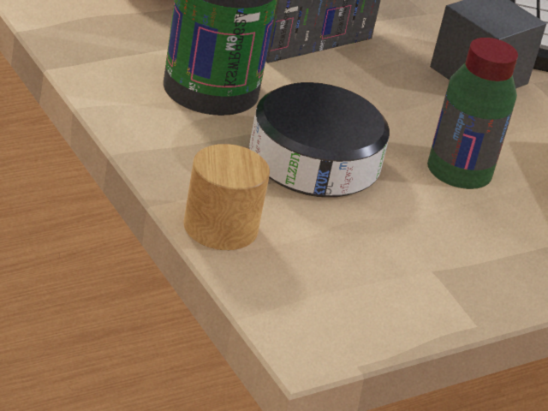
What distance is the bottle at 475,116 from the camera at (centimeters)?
The bottle at 475,116 sits about 93.6 cm away.
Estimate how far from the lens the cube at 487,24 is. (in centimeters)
Maybe 104.3 cm.
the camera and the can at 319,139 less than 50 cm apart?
No
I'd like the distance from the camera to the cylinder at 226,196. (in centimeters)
85.2 cm, roughly.
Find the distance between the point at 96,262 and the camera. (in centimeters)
Somewhere near 191.5 cm.
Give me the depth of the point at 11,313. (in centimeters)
The depth is 181.2 cm.
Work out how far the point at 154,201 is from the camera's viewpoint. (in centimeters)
I'd estimate 90.3 cm.
